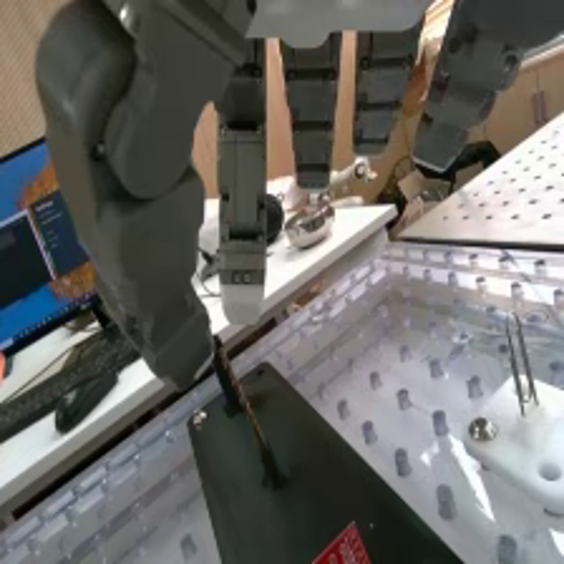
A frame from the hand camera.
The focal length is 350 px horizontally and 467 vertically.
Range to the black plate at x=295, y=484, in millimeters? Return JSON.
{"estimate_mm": 161}
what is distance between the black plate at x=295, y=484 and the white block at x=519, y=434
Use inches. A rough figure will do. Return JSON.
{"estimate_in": 4}
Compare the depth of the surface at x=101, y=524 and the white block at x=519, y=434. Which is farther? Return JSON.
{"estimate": "surface at x=101, y=524"}
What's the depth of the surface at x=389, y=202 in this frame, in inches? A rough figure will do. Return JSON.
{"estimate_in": 115}
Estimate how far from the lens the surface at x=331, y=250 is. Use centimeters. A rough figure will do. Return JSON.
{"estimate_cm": 67}
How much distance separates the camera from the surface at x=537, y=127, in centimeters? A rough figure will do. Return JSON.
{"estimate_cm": 220}
